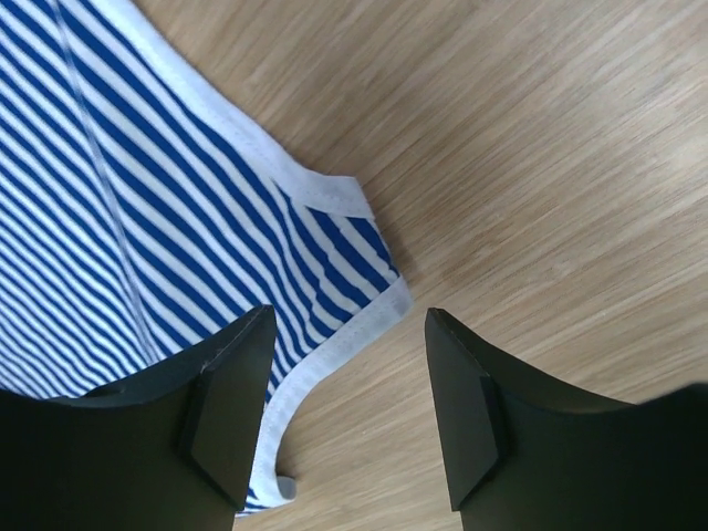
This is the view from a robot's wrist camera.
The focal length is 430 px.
depth at the spot at <166, 316>	20.6cm.
depth to the spot at <364, 241>	15.6cm.
depth at the spot at <147, 103>	16.3cm.
the spot at <264, 39> range from camera	14.3cm.
the spot at <172, 466> distance to camera	6.9cm.
depth offset the spot at <28, 254> relative to the spot at <377, 31>	8.3cm.
3D dist the spot at <147, 103> to the spot at <28, 254>	11.6cm.
distance from the spot at <377, 31> to the spot at <264, 39>	3.9cm.
